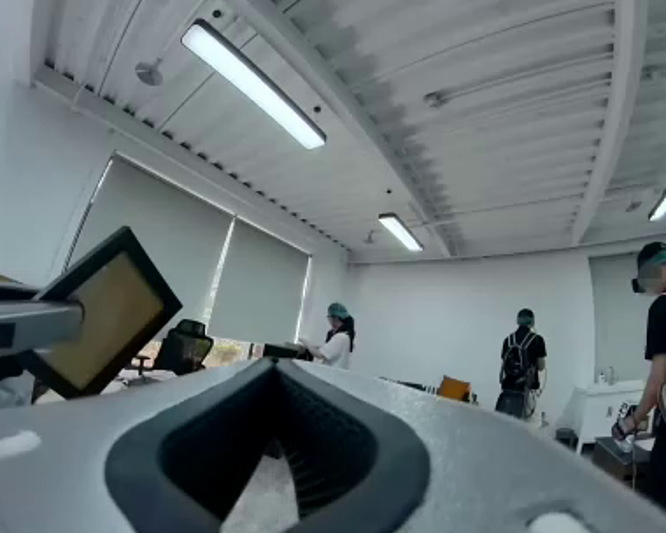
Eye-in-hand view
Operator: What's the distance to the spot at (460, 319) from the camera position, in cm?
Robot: Somewhere near 399.5 centimetres.
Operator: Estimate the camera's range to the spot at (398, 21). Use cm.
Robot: Roughly 111.6 centimetres.
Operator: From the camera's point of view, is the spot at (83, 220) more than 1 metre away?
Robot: yes
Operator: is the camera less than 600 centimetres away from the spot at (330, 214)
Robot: yes
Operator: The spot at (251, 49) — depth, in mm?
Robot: 1308 millimetres, roughly.
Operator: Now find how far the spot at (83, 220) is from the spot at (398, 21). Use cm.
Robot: My estimate is 296.6 centimetres.
